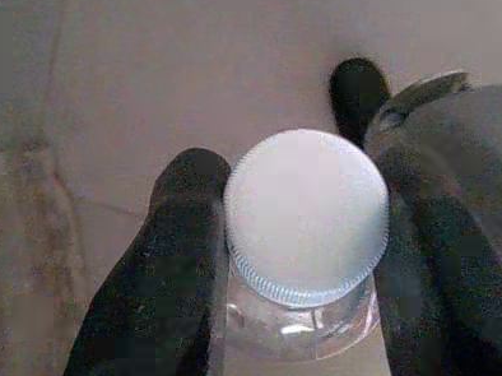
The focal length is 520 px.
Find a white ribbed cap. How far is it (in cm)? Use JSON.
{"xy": [306, 195], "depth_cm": 8.3}
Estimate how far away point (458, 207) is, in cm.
7.5
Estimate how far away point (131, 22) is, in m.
0.626
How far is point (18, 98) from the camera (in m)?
0.649
